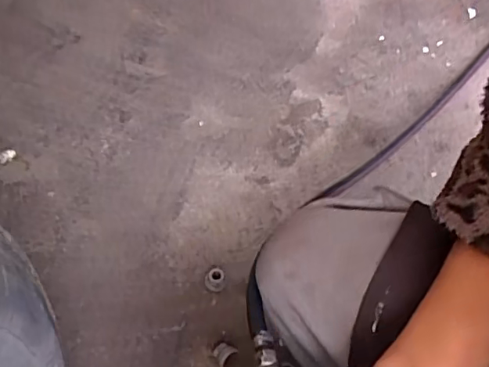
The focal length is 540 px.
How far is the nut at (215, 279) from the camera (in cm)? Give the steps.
Edge pixels: (214, 267), (214, 292)
Physical size ≈ 3.6 cm
Size in the image = 292 - 267 = 25 px
Distance = focal length · physical size / size in the image = 540 · 3.6 / 25 = 77.8 cm
